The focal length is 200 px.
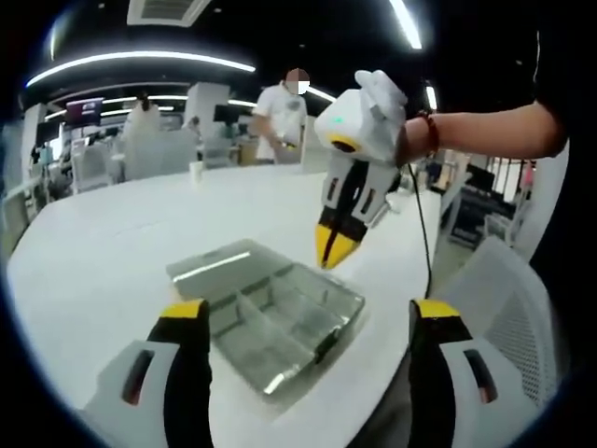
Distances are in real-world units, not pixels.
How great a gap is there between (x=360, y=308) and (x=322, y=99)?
17.692ft

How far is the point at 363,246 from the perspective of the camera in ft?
1.461

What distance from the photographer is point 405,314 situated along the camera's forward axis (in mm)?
255

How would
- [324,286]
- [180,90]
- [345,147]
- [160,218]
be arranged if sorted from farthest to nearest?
[180,90] > [160,218] > [324,286] > [345,147]

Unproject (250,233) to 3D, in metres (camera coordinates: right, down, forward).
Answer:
(-0.127, 0.036, 0.433)

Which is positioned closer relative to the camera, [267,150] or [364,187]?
[364,187]

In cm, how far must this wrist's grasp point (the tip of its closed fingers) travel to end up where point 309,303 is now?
9.2

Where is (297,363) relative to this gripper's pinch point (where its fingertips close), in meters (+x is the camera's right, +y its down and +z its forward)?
(-0.008, 0.108, 0.050)

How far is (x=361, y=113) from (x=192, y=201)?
60.2cm

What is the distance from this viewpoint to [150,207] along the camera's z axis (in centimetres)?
47.4

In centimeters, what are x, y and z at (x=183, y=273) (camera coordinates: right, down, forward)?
(-18.2, 8.2, 24.2)

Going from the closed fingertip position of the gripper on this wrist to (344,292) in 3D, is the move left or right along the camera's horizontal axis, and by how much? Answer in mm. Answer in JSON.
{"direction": "right", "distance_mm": 50}

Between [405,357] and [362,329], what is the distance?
75 millimetres

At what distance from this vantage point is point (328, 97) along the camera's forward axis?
4420 millimetres

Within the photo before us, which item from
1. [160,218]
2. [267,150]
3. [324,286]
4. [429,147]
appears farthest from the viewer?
[267,150]

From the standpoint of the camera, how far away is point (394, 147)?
154 mm

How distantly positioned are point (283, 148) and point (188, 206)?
1.169 m

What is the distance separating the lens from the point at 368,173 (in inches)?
7.58

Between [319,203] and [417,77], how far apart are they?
13.539 ft

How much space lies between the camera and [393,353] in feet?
0.620

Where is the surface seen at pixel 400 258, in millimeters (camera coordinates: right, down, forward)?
(214, 92, 413)

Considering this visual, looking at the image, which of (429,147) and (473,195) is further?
(473,195)

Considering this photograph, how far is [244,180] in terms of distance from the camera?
90.5 cm

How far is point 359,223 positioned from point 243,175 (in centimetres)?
92.3

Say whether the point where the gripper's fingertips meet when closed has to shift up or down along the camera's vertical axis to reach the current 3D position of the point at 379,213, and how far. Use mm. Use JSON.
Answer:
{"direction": "up", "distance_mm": 55}

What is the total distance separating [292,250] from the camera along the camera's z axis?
0.393 metres

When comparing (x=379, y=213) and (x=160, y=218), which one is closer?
(x=379, y=213)
